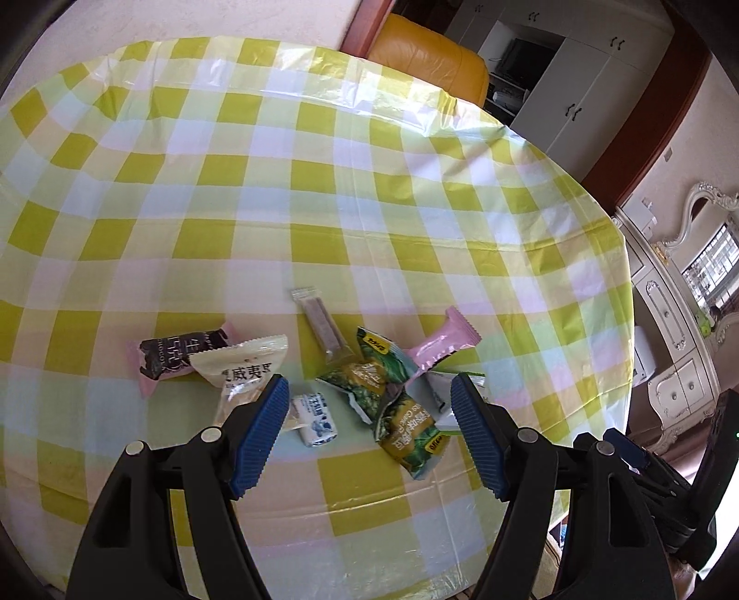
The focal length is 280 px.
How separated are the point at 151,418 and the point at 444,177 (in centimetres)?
46.2

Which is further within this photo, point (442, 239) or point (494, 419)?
point (442, 239)

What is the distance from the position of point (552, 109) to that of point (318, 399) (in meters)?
2.34

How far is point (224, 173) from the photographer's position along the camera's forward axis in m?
0.28

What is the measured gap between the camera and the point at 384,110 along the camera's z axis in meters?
0.38

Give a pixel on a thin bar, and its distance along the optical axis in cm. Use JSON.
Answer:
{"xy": [320, 327], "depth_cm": 20.8}

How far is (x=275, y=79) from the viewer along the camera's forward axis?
29.9cm

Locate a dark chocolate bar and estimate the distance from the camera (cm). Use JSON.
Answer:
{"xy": [178, 355], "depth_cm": 14.4}

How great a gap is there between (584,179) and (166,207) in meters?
1.84

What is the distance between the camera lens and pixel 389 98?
1.220 ft

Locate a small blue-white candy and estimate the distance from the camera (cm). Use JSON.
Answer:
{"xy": [317, 417], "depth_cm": 16.7}

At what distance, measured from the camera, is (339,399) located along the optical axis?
19.5cm

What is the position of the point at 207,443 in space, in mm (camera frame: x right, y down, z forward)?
(-48, 40, 67)

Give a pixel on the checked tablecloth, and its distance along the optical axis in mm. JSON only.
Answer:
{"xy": [369, 184], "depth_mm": 355}

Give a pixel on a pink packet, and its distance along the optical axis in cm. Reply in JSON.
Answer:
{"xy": [440, 346], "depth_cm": 21.3}

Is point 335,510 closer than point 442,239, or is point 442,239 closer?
point 335,510

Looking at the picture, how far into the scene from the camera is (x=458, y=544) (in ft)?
0.50

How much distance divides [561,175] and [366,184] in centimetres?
35.9

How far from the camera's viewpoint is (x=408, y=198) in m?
0.37

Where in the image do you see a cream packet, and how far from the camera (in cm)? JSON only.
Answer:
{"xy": [246, 369], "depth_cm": 15.0}

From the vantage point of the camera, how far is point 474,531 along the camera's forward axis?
6.35 inches

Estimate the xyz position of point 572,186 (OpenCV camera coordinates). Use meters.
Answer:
(0.352, -0.210, 0.371)
